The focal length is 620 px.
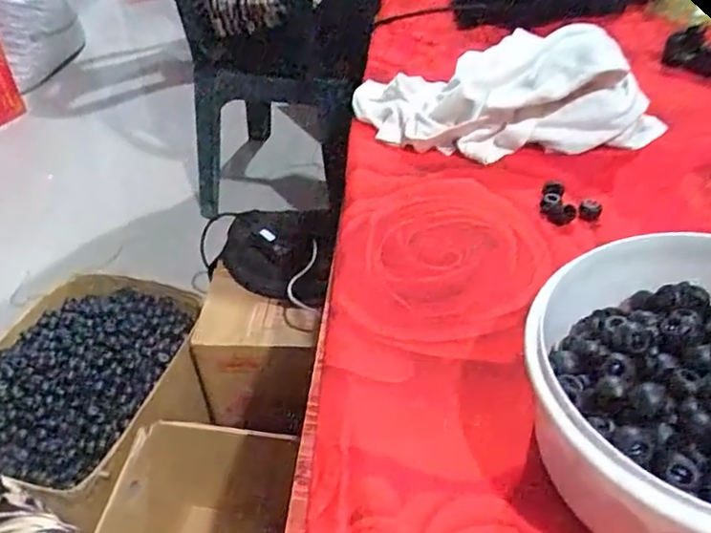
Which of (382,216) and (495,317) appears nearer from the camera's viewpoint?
(495,317)

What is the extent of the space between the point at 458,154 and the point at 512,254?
0.439 ft

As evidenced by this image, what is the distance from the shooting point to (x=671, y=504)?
21.6 centimetres

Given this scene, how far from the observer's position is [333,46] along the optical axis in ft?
3.244

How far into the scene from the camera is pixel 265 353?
77.3 centimetres

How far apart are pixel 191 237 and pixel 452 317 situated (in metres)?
1.043

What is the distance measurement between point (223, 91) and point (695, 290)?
95.0 centimetres

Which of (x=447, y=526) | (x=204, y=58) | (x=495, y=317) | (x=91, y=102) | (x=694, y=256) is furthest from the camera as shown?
(x=91, y=102)

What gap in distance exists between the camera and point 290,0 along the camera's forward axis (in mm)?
944

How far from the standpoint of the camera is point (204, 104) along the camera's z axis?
46.32 inches

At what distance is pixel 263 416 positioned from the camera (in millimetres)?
823

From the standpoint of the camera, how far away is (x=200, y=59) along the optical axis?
1.116 metres

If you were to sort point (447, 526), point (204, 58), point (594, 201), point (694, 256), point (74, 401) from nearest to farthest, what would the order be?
1. point (447, 526)
2. point (694, 256)
3. point (594, 201)
4. point (74, 401)
5. point (204, 58)

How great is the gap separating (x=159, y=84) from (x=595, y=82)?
5.069 ft

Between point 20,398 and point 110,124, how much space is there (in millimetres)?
1107

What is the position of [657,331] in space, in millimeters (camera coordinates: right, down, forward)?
(140, 30, 288)

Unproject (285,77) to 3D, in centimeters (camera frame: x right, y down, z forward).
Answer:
(-11.7, -31.5, 103.7)

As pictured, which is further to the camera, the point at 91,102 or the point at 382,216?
the point at 91,102

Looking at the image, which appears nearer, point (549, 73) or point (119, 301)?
point (549, 73)

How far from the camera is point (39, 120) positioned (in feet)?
5.628

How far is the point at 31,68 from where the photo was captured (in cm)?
177.3

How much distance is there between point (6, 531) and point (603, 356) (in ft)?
0.868

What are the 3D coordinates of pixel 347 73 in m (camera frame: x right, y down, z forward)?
(-0.013, -0.315, 1.009)
